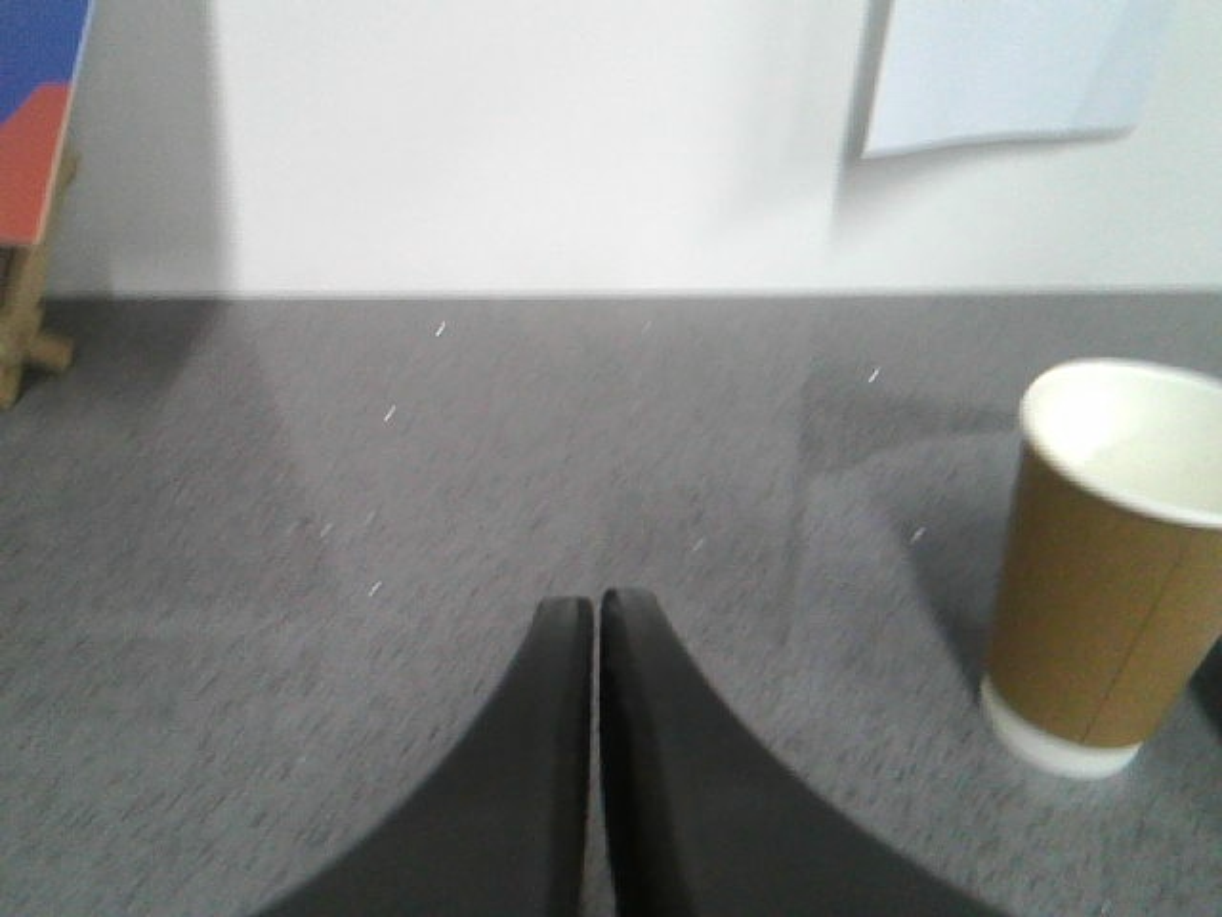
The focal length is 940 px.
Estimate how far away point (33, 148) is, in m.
0.43
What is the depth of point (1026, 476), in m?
0.33
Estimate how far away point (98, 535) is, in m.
0.47
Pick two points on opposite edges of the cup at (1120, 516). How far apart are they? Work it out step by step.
Real span ≈ 15.3 cm
Edge pixels: (1085, 776), (1142, 364)
Span in the image = √((1142 - 1085)² + (776 - 364)²) = 416 px
